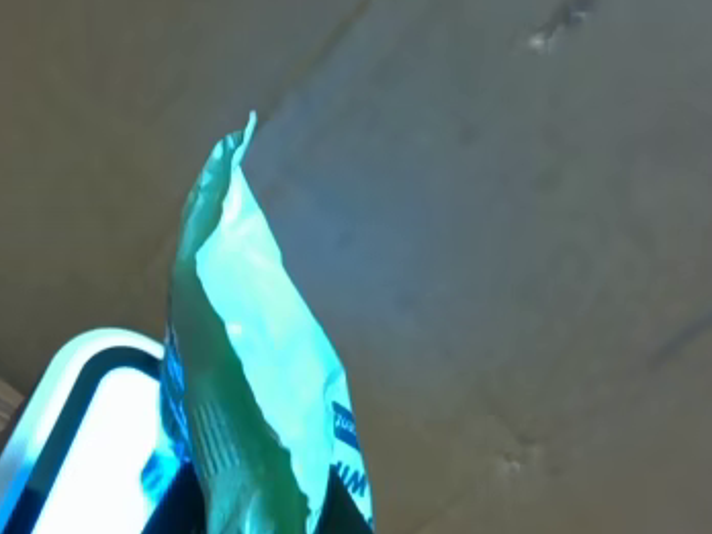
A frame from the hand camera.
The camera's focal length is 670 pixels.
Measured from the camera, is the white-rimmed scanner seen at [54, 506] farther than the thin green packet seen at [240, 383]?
Yes

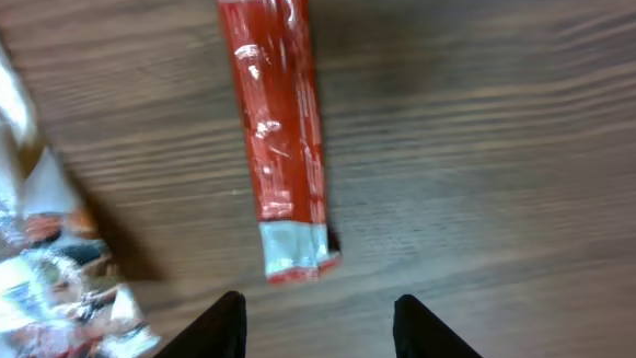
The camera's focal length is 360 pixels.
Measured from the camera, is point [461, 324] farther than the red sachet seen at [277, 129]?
Yes

